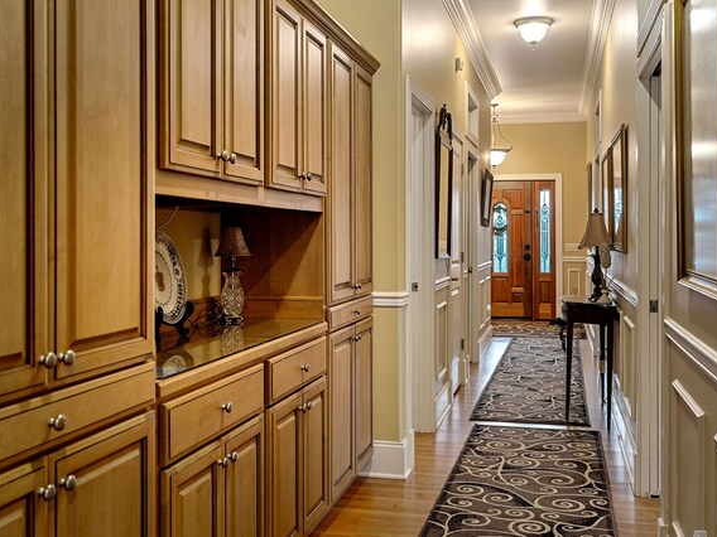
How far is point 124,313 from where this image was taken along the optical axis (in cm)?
173

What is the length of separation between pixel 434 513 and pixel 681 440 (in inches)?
49.1

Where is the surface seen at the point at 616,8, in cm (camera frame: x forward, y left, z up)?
(544, -179, 181)

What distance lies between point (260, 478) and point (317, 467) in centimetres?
62

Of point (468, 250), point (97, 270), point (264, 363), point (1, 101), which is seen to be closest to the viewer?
point (1, 101)

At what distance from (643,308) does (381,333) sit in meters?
1.29

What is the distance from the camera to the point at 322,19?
315cm

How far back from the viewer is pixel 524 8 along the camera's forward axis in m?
6.06

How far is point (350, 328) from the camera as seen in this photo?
3545mm

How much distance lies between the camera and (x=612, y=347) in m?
5.49

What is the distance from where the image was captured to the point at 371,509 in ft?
11.7

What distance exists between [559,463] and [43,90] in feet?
11.9

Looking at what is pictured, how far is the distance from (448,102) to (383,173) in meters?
1.88

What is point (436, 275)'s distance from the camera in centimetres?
517

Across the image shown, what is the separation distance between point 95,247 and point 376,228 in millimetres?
2522

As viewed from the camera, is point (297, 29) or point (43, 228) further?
point (297, 29)

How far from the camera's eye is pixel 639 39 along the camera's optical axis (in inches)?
142

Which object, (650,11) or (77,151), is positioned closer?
(77,151)

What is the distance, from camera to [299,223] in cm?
328

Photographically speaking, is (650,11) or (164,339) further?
(650,11)

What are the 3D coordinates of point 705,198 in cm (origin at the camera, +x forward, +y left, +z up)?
(213, -94, 19)

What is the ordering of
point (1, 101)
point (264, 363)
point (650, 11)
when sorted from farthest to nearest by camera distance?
point (650, 11) > point (264, 363) > point (1, 101)

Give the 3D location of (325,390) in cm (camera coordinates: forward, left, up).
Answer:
(318, 14, -49)
